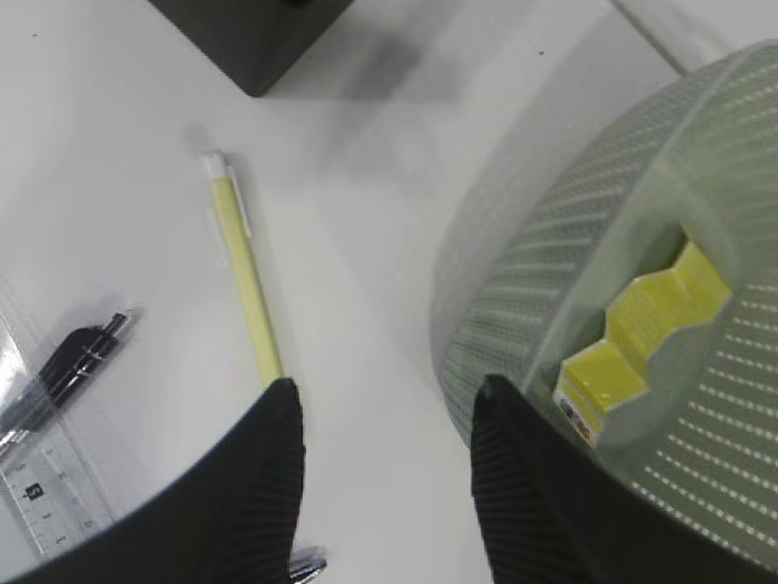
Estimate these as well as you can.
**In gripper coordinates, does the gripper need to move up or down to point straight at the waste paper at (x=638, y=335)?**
Go down.

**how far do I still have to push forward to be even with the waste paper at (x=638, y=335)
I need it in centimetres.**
It's 16.4 cm.

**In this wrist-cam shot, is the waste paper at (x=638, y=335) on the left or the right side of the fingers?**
right

